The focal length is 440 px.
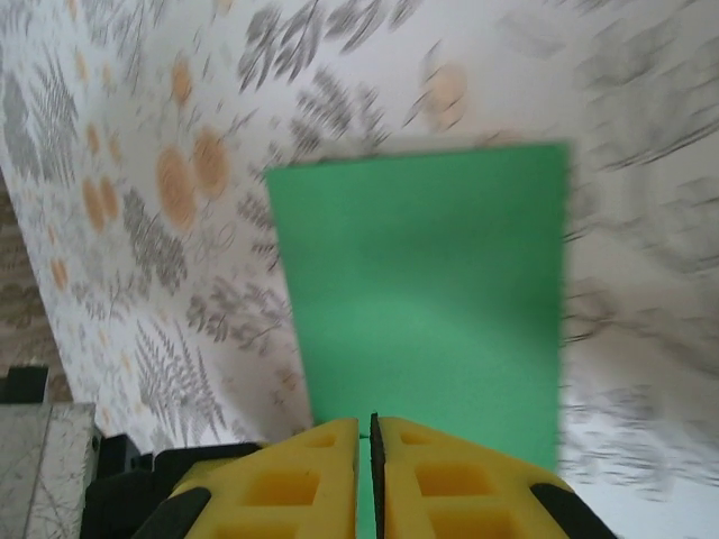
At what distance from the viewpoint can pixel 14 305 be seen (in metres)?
0.639

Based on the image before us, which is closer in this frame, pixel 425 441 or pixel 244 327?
pixel 425 441

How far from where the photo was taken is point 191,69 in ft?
0.588

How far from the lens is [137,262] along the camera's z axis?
282 millimetres

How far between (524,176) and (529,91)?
0.057ft

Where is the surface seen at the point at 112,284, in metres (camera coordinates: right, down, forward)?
(-0.193, 0.012, 0.336)

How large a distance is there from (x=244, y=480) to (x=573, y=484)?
0.082m

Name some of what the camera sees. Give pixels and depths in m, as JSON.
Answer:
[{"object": "paper", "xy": [427, 282], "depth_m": 0.121}]

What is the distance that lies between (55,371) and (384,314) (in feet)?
2.407

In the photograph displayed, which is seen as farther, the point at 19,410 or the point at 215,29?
the point at 215,29

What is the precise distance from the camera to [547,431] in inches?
4.20

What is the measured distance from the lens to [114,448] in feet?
0.598

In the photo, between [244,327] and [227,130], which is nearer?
[227,130]

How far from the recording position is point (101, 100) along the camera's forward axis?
0.258 meters

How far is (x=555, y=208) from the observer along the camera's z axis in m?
0.093

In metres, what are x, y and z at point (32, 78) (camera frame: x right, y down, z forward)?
(-0.269, -0.156, 0.353)

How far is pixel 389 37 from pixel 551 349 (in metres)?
0.086

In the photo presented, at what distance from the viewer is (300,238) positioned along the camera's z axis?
0.156 metres
